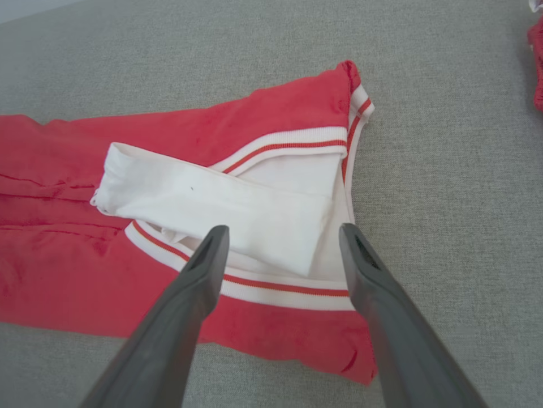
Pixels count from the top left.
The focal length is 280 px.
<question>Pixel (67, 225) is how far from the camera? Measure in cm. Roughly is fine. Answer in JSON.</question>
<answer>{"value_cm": 21}</answer>
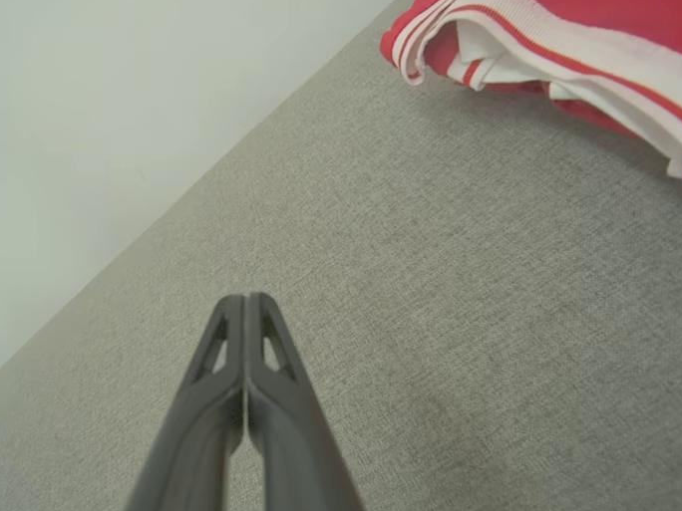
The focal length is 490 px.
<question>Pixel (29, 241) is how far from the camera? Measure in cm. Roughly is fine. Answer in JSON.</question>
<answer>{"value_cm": 60}</answer>
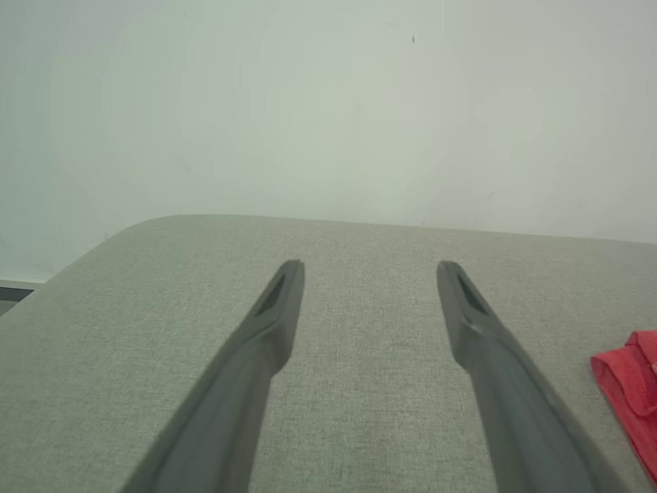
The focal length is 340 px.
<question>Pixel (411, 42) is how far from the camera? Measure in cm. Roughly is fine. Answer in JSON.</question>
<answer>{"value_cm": 52}</answer>
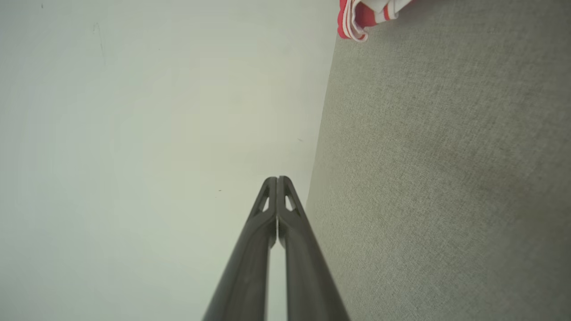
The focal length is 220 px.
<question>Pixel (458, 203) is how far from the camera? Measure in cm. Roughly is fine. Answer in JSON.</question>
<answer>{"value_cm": 15}</answer>
